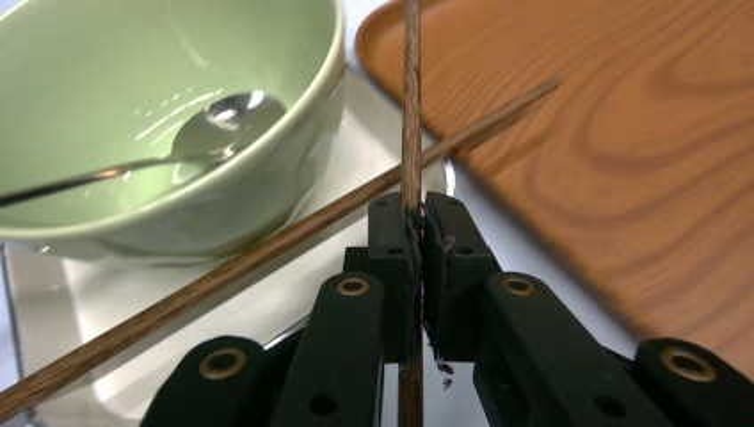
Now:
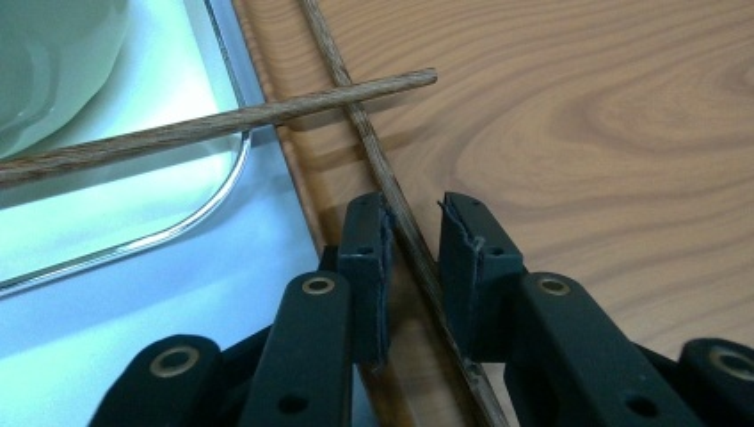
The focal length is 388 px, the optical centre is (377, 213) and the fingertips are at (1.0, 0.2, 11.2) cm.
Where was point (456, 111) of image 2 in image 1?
[570, 106]
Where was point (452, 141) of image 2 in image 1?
[577, 128]
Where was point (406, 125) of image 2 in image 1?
[535, 129]
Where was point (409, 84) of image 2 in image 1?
[542, 92]
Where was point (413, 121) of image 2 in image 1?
[539, 125]
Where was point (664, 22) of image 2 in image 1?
out of view
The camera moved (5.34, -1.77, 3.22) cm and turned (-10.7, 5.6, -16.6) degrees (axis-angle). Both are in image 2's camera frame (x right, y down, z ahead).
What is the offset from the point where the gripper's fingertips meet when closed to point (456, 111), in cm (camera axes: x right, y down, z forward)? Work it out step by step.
Match in image 1: (570, 106)
Lens distortion: small
Without the rotation = (570, 106) rotated by (10.7, -5.6, 16.6) degrees = (567, 88)
Parallax in x = 567 - 456 = 111 px
Pixels from centre = 567 - 377 = 190 px
Depth = (focal length × move right - pixels from centre × move ahead) / parallax = (388 × 5.34 - 190 × 3.22) / 111 = (2071.92 - 611.8) / 111 = 1460.12 / 111 = 13.2 cm
Right of the camera = (x - centre x) × depth / focal length = (456 - 377) × 13.2 / 388 = 2.7 cm
Down from the camera = (y - centre y) × depth / focal length = (111 - 213) × 13.2 / 388 = -3.5 cm
From the fingertips = (right, down, depth) - fingertips = (2.7, -3.5, 13.2) - (1.0, 0.2, 11.2) = (1.7, -3.7, 2.0) cm
Between the fingers? no
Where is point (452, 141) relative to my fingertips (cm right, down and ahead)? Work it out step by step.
Match in image 1: (577, 128)
Lens distortion: small
Without the rotation = (577, 128) rotated by (10.7, -5.6, 16.6) degrees = (565, 112)
Parallax in x = 565 - 452 = 113 px
Pixels from centre = 565 - 377 = 188 px
Depth = (focal length × move right - pixels from centre × move ahead) / parallax = (388 × 5.34 - 188 × 3.22) / 113 = (2071.92 - 605.36) / 113 = 1466.56 / 113 = 13.0 cm
Right of the camera = (x - centre x) × depth / focal length = (452 - 377) × 13.0 / 388 = 2.5 cm
Down from the camera = (y - centre y) × depth / focal length = (141 - 213) × 13.0 / 388 = -2.4 cm
From the fingertips = (right, down, depth) - fingertips = (2.5, -2.4, 13.0) - (1.0, 0.2, 11.2) = (1.5, -2.6, 1.8) cm
Between the fingers? no
